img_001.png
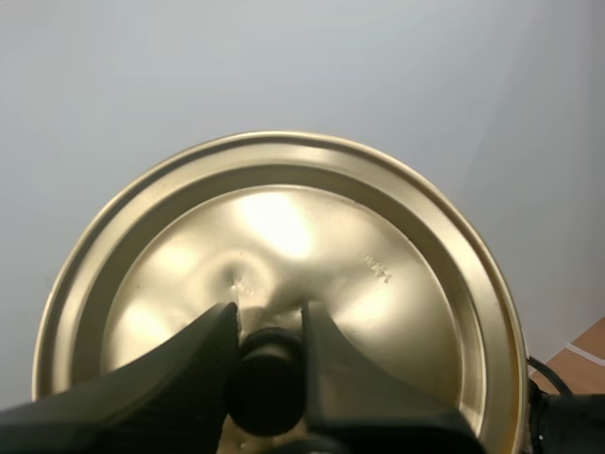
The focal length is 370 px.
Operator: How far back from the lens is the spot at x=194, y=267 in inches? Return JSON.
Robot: {"result_in": 5.7}
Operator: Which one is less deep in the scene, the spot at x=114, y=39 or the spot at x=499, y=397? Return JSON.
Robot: {"result": "spot at x=499, y=397"}
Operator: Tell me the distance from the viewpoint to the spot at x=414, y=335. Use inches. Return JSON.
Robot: {"result_in": 5.4}
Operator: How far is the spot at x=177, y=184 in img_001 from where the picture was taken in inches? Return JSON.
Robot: {"result_in": 5.6}
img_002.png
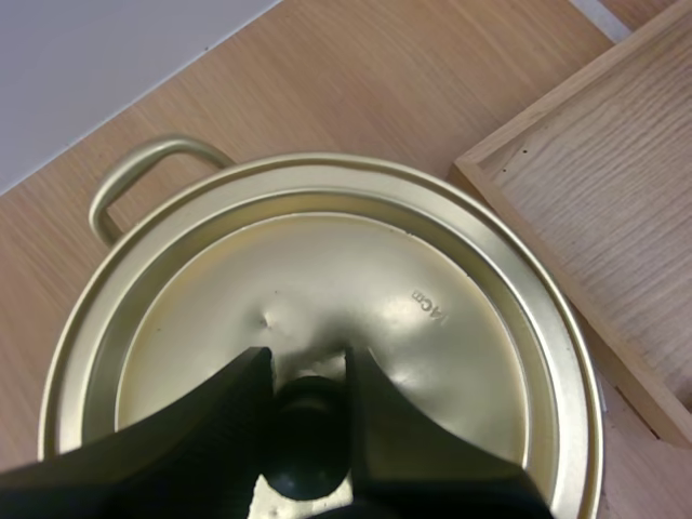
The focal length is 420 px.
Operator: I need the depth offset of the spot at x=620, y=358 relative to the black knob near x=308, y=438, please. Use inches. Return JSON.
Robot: {"result_in": 2.7}
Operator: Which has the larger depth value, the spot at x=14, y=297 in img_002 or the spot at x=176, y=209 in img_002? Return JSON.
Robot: {"result": "spot at x=14, y=297 in img_002"}
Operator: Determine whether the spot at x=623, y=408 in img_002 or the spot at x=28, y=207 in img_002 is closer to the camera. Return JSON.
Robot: {"result": "spot at x=623, y=408 in img_002"}
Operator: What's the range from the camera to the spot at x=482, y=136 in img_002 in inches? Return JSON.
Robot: {"result_in": 8.9}
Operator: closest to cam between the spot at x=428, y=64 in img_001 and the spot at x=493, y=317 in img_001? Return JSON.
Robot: {"result": "spot at x=493, y=317 in img_001"}
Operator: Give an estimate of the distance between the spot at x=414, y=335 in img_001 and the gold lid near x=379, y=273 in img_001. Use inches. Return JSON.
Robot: {"result_in": 1.0}
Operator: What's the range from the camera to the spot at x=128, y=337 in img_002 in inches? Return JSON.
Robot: {"result_in": 5.6}
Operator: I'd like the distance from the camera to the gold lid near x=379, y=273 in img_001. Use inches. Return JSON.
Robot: {"result_in": 5.6}
